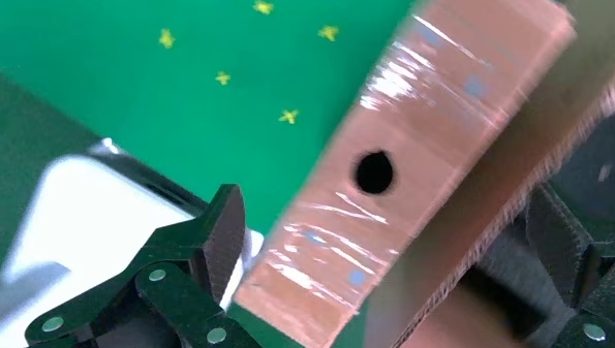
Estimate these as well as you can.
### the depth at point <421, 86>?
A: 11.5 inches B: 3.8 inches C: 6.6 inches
C

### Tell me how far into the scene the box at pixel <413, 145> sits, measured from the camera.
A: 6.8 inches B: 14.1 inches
A

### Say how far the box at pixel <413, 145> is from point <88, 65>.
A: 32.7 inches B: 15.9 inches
B

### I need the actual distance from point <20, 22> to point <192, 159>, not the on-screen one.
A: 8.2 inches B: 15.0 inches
A

